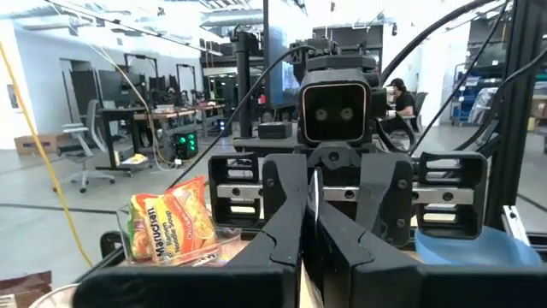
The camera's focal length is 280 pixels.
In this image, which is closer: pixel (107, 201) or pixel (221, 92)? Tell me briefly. Pixel (107, 201) is nearer.
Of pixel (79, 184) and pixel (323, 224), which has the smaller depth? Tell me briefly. Pixel (323, 224), it seems.
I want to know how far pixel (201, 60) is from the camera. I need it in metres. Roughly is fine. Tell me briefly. 5.5 m or so.
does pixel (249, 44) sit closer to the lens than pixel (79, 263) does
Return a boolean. true
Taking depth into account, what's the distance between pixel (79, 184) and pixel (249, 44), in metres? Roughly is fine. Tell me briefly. The distance is about 3.8 m.
